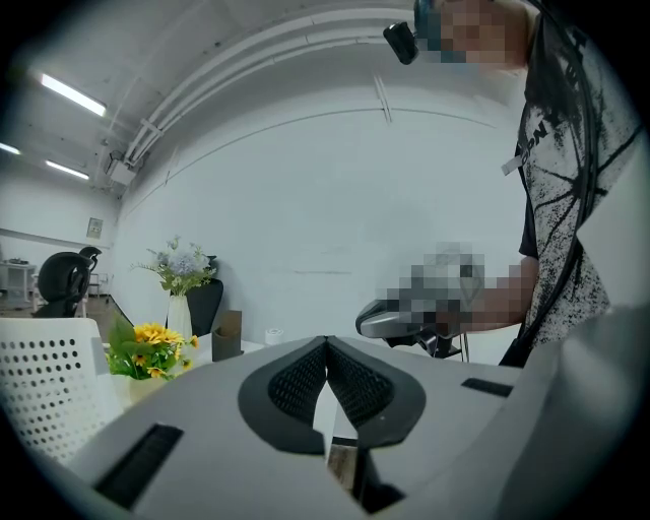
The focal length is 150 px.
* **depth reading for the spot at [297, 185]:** 0.834 m
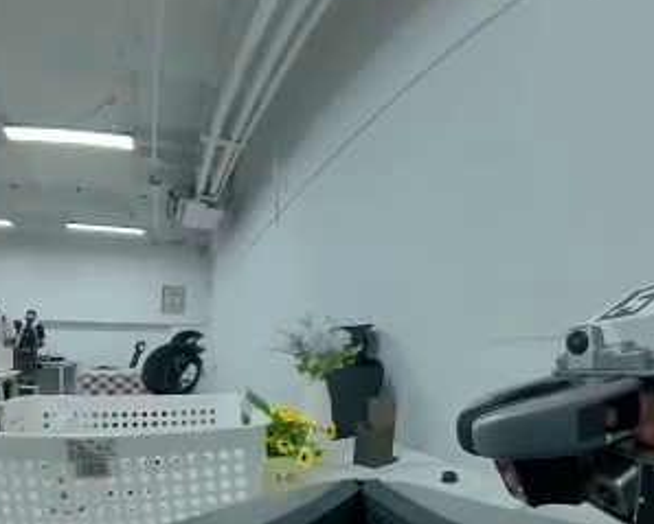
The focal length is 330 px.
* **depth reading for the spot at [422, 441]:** 1.068 m
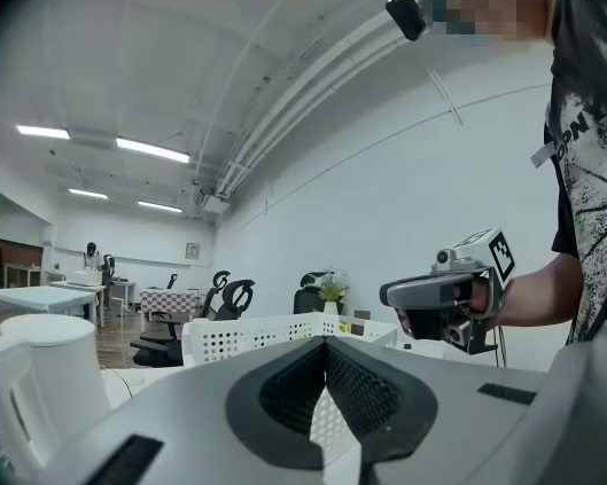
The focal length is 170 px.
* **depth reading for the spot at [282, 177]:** 2.465 m
